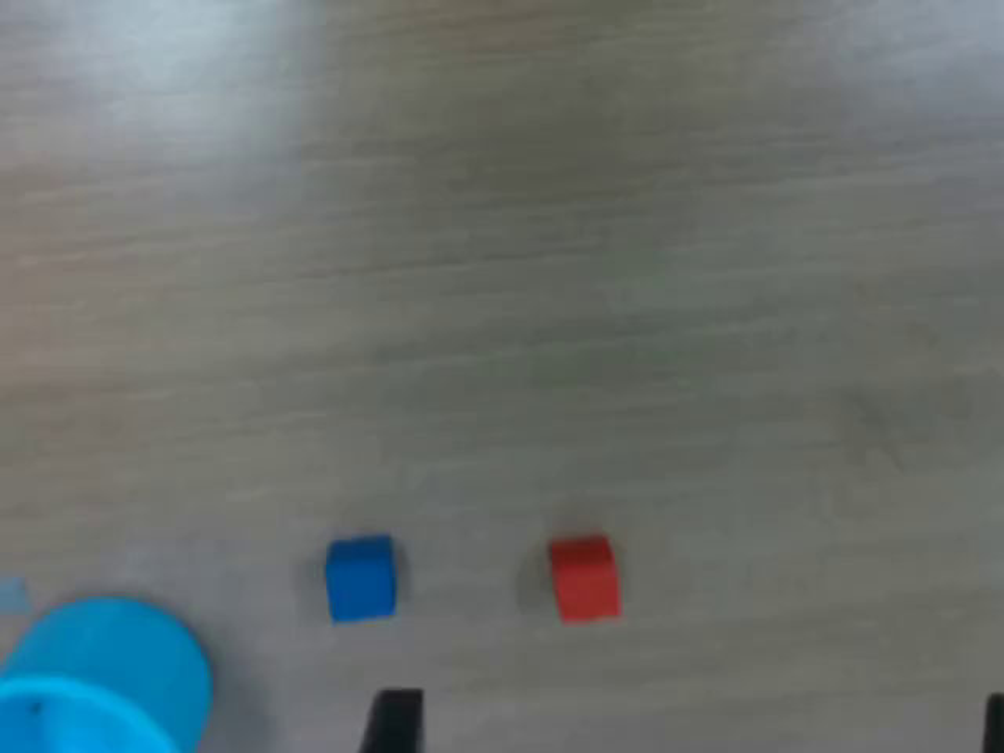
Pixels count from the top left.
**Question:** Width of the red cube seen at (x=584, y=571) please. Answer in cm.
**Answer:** 2.6

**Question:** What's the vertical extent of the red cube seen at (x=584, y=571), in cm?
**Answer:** 2.6

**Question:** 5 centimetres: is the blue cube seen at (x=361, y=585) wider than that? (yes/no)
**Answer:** no

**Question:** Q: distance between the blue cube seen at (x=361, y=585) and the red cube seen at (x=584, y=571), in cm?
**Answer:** 9.1

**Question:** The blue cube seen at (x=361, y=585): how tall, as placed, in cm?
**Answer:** 2.8

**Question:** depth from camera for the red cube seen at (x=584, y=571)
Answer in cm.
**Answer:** 39.4

